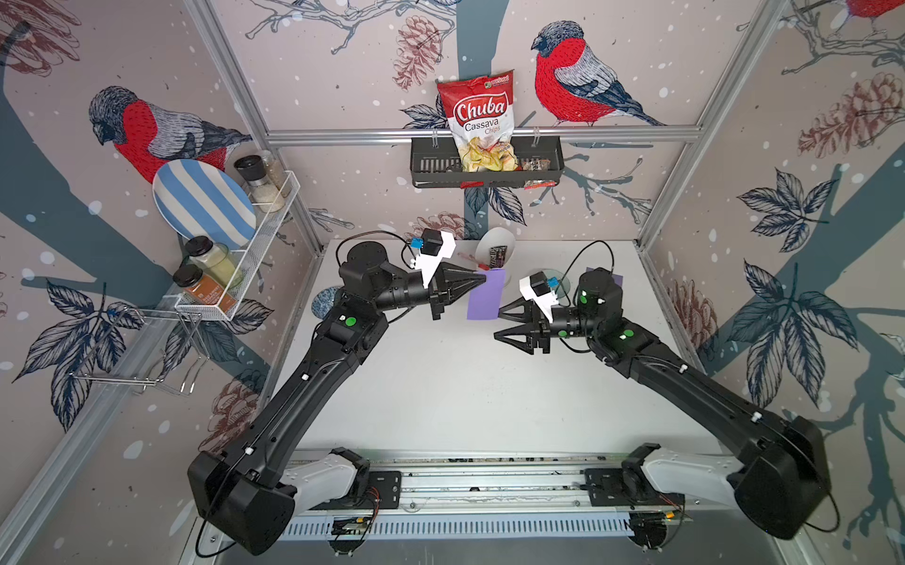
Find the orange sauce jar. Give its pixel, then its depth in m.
(207, 290), 0.630 m
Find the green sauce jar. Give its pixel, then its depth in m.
(215, 260), 0.658 m
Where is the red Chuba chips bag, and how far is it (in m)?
(480, 111), 0.815 m
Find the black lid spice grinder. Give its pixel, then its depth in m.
(251, 169), 0.796 m
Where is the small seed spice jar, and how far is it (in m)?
(274, 169), 0.861 m
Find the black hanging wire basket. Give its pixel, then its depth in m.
(435, 161), 0.961 m
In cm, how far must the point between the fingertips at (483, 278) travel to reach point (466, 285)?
3.3
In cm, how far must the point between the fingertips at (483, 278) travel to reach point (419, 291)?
11.6
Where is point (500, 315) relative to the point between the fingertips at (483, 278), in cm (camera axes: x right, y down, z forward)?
4.0, 7.8, 10.1
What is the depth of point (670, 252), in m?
1.135
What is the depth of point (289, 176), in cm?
90.2
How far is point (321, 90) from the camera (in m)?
0.883
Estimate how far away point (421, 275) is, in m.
0.565
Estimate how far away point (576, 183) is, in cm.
113.1
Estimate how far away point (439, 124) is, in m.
0.969
